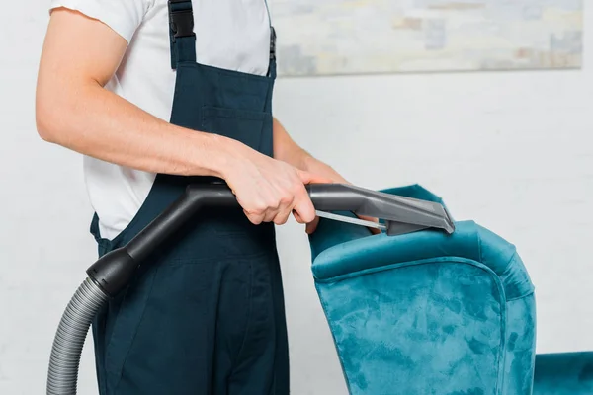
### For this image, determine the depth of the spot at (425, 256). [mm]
Looks like 1244 mm.

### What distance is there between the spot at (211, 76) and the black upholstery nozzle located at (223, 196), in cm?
approx 22.0 cm

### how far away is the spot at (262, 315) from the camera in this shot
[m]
1.552 m from the camera.

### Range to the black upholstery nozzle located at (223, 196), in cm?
It's roughly 137.6 cm from the lens.

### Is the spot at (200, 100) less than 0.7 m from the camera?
no

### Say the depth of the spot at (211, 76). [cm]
Somewhere near 151.4 cm.

